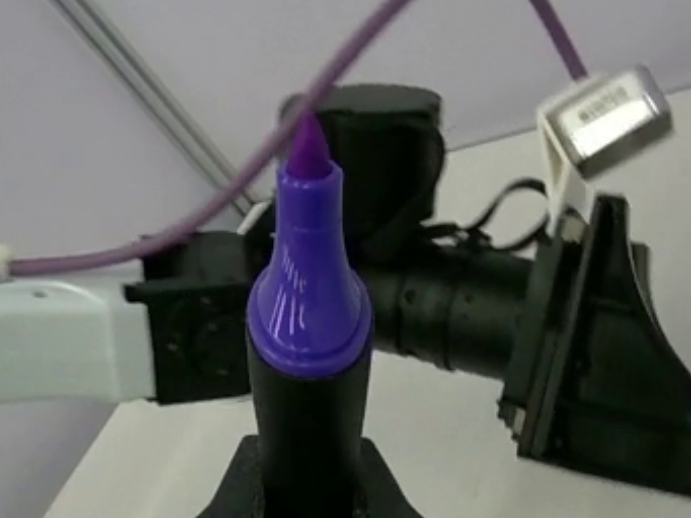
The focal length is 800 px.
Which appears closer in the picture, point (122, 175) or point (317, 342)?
point (317, 342)

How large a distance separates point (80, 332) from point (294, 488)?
227 millimetres

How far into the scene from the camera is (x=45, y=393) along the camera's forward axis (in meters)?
0.317

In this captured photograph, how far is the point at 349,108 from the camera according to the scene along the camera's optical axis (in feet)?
1.057

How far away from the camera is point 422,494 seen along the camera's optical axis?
527mm

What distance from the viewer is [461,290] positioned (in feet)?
1.100

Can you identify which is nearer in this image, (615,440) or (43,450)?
(615,440)

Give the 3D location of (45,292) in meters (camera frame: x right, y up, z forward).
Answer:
(-0.119, -0.013, 0.310)

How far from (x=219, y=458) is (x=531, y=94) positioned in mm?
460

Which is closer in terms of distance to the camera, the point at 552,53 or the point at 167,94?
the point at 552,53

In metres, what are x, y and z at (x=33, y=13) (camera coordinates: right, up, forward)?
(-0.362, 0.283, 0.938)

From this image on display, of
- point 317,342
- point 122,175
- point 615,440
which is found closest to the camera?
point 317,342

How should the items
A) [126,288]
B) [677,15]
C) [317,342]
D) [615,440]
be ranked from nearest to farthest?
[317,342], [615,440], [126,288], [677,15]

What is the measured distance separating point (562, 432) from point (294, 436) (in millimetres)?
209

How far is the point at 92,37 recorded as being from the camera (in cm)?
97.5

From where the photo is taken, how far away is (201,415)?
2.515 ft

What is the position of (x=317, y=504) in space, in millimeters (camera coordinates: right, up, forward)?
(-4, -35, 108)

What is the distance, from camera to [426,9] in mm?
781

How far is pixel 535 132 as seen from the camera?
30.89 inches

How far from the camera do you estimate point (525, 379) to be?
30.5 cm

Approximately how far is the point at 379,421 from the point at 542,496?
0.165 metres

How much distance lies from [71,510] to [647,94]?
68.7 centimetres

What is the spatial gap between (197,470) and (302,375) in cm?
65.0
